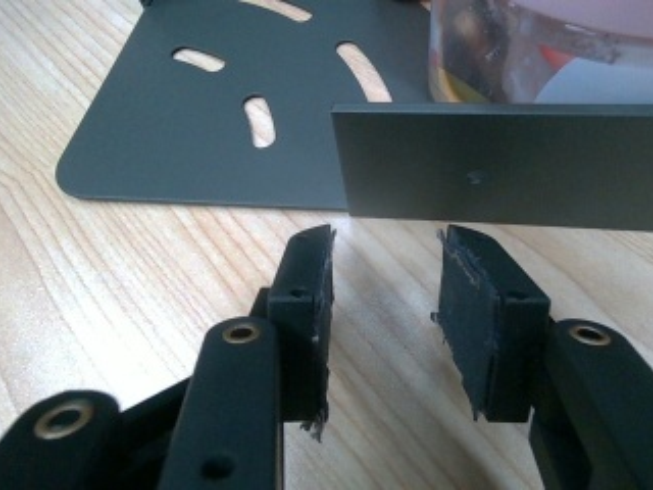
**Is the spot at pixel <290, 188> more in the foreground than the jar at <609, 50>? Write 1 for yes and 0 for no.**
0

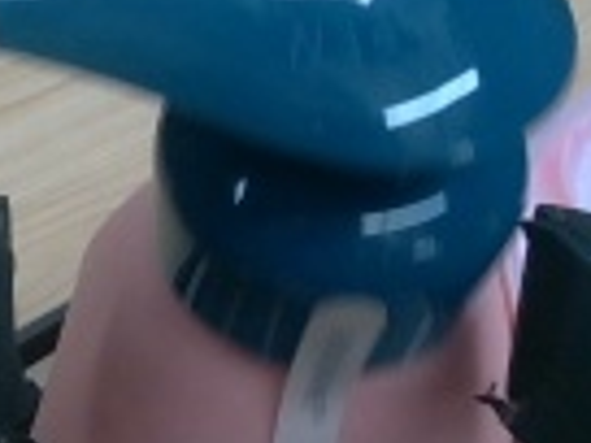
**Is the spot at pixel <54, 149> more in the foreground than the spot at pixel <580, 184>? Write 1 for yes and 0 for no.**
0

